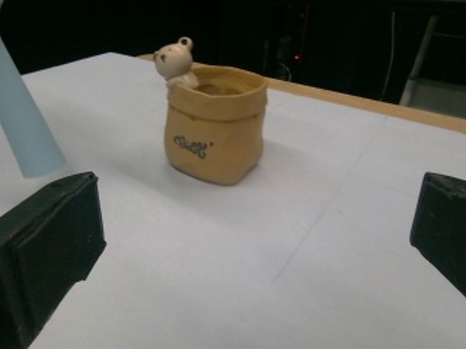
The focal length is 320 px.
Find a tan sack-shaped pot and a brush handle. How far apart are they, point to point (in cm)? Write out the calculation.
Tan sack-shaped pot: at (216, 127), depth ≈ 22.9 cm
Brush handle: at (12, 102), depth ≈ 21.2 cm
Offset across the image ≈ 13.8 cm
Depth offset = 22.9 − 21.2 = 1.7 cm
Distance = √(offset across the image² + depth offset²) = √(13.8² + 1.7²) = 13.9 cm
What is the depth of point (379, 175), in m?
0.273
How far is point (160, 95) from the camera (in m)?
0.432
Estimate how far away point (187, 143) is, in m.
0.246
